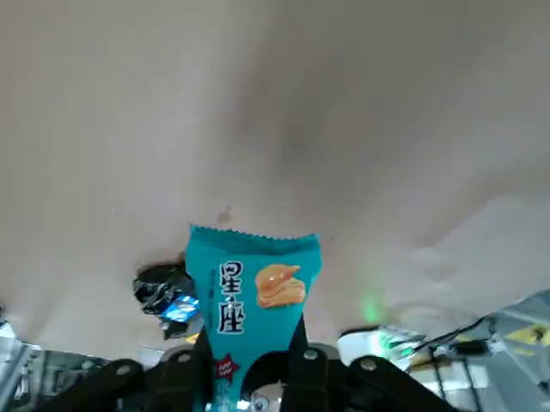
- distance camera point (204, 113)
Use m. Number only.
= 0.437
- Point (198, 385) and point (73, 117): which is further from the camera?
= point (73, 117)
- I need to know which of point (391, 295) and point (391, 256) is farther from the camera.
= point (391, 295)
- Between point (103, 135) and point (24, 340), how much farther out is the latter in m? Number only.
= 0.687
